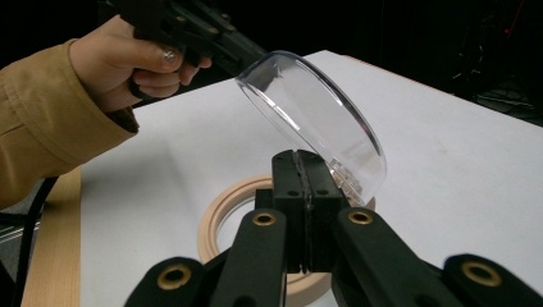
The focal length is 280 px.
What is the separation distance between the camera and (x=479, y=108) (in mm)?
375

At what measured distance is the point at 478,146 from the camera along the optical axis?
0.313m

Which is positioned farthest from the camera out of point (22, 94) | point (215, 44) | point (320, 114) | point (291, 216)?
point (22, 94)

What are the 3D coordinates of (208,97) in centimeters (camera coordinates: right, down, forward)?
(-10.7, -9.4, 47.4)

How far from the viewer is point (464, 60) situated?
1563 millimetres

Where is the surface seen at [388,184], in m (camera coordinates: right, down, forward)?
(0.119, 0.032, 0.281)

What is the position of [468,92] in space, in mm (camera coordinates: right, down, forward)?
(1204, -370, 1688)

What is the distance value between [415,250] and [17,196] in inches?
14.55

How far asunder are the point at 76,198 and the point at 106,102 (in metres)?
0.125

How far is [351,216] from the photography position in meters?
0.069

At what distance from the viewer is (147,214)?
282 mm

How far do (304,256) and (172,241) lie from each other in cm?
21.0

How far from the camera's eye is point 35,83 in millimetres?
237

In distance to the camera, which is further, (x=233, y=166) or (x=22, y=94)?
(x=233, y=166)

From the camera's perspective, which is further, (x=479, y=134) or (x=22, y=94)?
(x=479, y=134)

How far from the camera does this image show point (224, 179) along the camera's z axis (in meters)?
0.311

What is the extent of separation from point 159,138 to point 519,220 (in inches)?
15.99

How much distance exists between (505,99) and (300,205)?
211.9cm

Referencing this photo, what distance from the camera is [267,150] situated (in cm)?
34.6

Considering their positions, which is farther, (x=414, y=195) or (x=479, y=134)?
(x=479, y=134)

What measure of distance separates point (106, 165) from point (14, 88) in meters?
0.137

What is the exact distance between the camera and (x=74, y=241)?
266mm

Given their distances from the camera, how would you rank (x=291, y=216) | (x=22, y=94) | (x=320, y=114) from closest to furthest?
1. (x=291, y=216)
2. (x=320, y=114)
3. (x=22, y=94)
